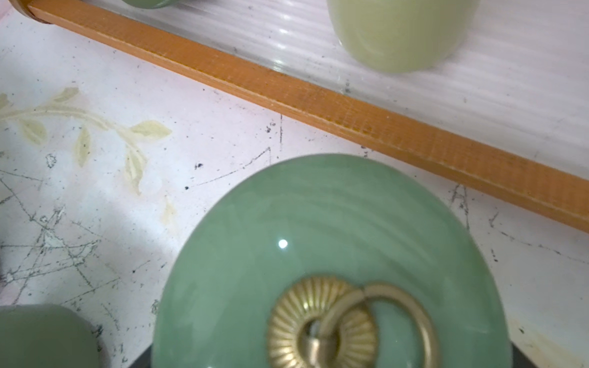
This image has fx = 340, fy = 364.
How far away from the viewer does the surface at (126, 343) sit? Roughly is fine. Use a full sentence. The distance between the camera and the surface at (126, 343) comes out to 19 centimetres.
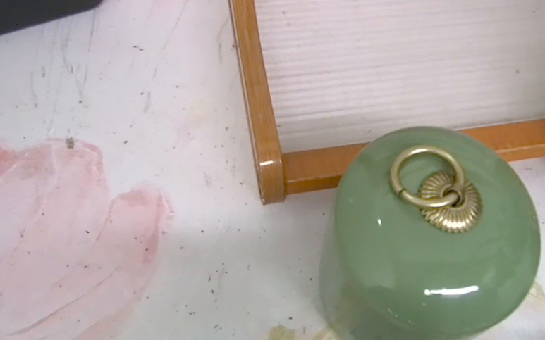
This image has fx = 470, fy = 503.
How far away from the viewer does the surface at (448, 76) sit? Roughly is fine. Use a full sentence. The distance between the camera and the surface at (448, 76) comes out to 28 centimetres.
